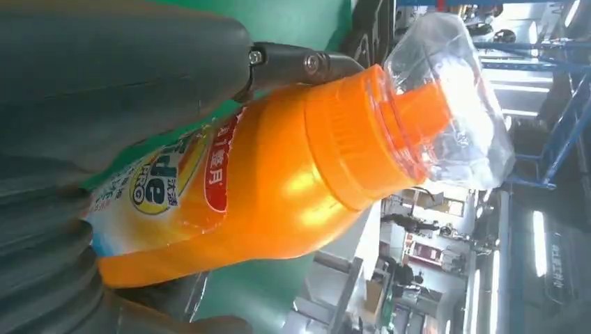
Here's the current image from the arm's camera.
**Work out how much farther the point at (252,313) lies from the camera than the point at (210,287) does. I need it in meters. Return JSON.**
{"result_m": 0.129}

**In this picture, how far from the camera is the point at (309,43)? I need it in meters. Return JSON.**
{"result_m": 0.525}

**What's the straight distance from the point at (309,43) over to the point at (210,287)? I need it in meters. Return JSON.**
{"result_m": 0.426}

